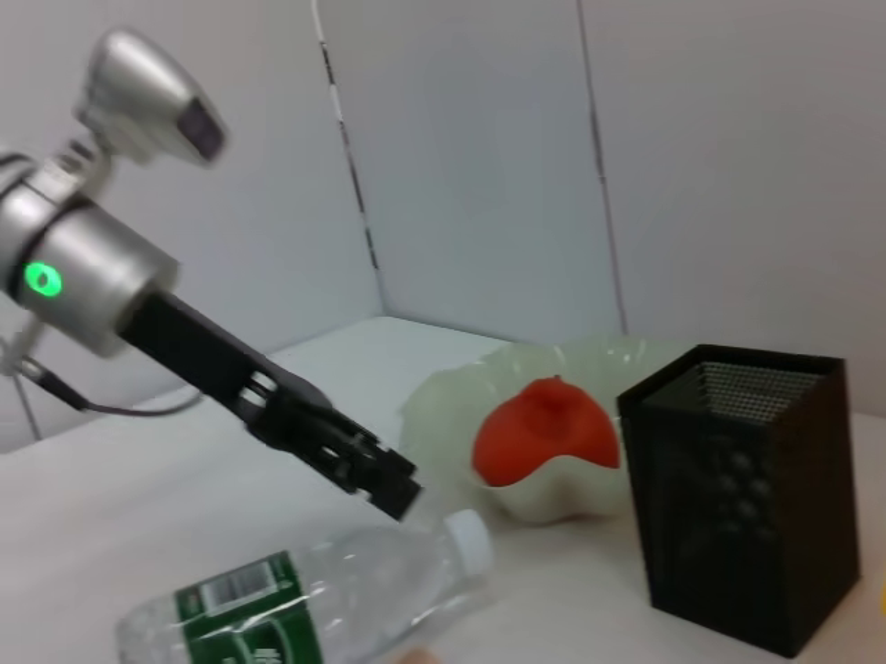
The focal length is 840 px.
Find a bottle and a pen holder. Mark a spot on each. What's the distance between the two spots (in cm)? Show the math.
Bottle: at (339, 601), depth ≈ 40.8 cm
Pen holder: at (739, 448), depth ≈ 33.8 cm
Offset across the image ≈ 18.9 cm
Depth offset = 40.8 - 33.8 = 7.0 cm
Straight-line distance = √(offset across the image² + depth offset²) = √(18.9² + 7.0²) = 20.2 cm
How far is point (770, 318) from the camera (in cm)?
57.4
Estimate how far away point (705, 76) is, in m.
0.549
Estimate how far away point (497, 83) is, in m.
0.713
